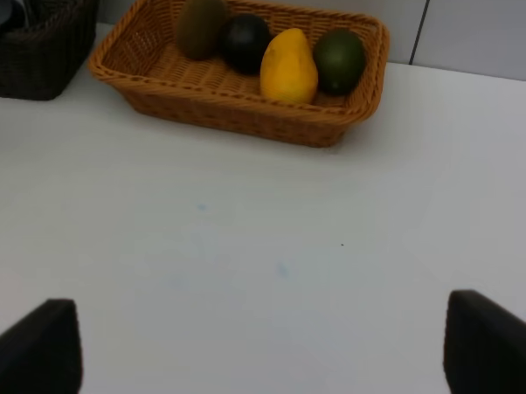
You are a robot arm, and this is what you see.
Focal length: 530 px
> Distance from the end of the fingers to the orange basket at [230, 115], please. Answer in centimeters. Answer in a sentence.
The gap from the gripper tips to the orange basket at [230, 115] is around 44.5 cm.
